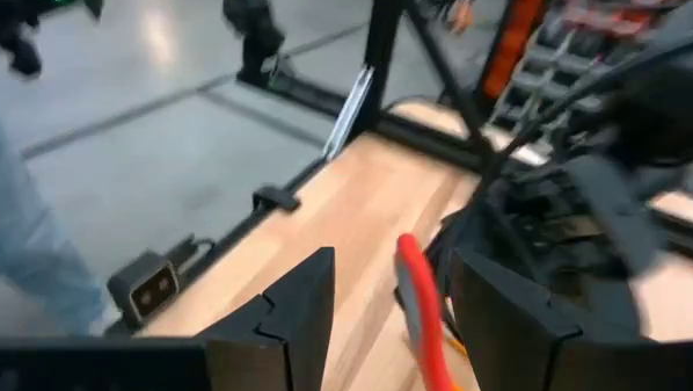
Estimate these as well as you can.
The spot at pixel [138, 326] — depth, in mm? 330
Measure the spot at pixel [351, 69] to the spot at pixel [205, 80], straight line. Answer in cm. 111
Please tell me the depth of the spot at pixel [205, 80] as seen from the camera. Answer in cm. 255
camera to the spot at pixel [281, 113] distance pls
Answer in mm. 2336
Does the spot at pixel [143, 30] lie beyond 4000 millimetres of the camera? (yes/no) No
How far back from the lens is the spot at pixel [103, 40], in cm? 284
